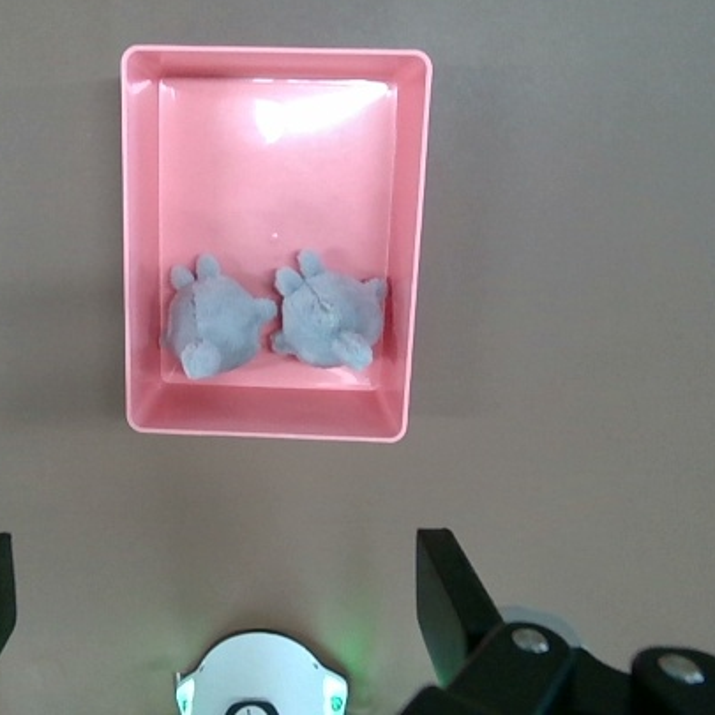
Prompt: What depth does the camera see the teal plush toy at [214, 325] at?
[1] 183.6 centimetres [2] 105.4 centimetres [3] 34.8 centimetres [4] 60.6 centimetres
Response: 4

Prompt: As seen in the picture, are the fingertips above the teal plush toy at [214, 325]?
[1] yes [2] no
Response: 2

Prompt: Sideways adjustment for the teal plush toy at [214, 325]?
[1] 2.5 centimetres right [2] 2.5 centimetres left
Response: 2

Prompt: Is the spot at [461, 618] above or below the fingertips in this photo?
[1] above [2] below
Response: 2

